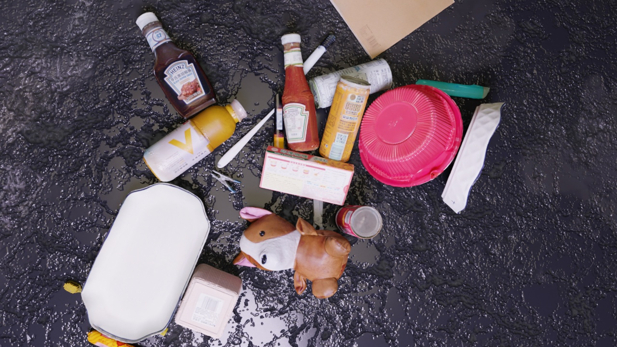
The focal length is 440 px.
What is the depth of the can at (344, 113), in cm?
78.1
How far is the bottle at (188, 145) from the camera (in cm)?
77.0
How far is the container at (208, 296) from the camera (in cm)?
73.8
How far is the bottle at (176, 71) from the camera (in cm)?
78.4
